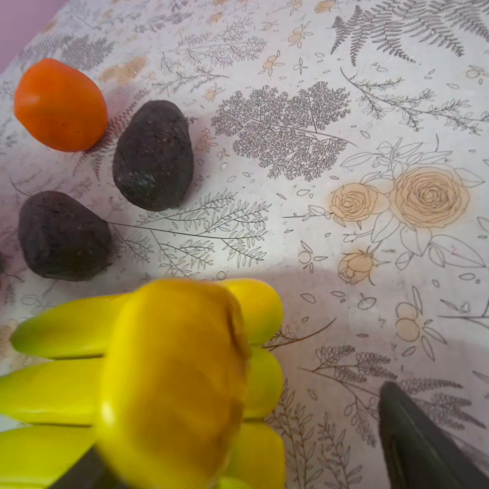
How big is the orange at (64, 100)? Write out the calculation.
Actual size ≈ 7.4 cm
Edge pixels: (43, 143), (79, 71)
Size in the image = √((79 − 43)² + (143 − 71)²) = 80 px
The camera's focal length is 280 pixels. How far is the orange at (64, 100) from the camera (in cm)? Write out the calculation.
Distance from the camera = focal length × actual size / size in the image = 280 × 7.4 / 80 = 25.9 cm
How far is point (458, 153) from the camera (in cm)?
16.3
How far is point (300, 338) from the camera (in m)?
0.148
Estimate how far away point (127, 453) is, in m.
0.053
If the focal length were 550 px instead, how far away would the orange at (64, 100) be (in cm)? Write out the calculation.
Distance from the camera = focal length × actual size / size in the image = 550 × 7.4 / 80 = 50.9 cm
